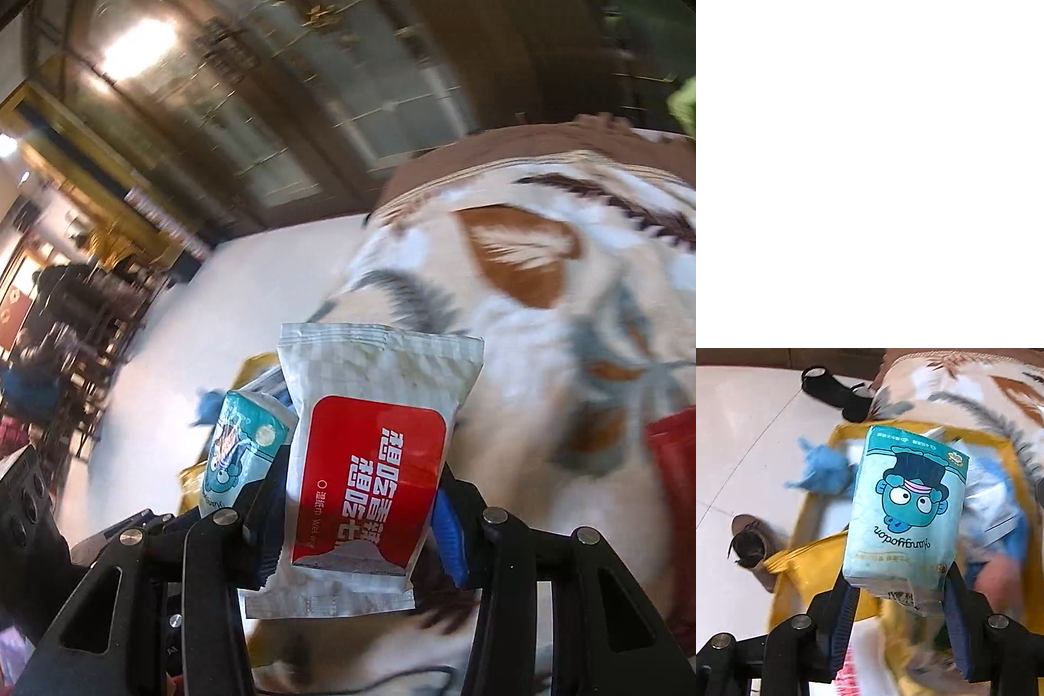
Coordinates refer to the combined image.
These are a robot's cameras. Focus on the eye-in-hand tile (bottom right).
(1) I need the width of the teal tissue pack at (908,514). (in cm) Leave out the unit.
Solution: 4.5
(2) How far does the teal tissue pack at (908,514) extend at its longest? (in cm) Leave out the unit.
Solution: 7.4
